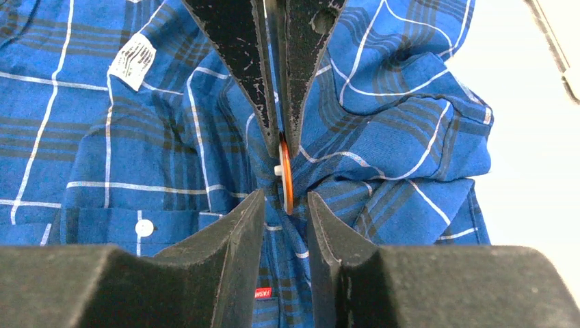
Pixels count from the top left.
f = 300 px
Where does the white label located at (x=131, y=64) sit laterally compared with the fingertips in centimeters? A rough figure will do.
left by 13

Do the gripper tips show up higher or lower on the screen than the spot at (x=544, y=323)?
higher

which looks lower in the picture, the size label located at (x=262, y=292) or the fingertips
the size label located at (x=262, y=292)

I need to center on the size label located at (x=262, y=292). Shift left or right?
left

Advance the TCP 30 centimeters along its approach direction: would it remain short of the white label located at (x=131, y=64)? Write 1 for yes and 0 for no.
0

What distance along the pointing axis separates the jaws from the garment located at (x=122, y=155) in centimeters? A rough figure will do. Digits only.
7

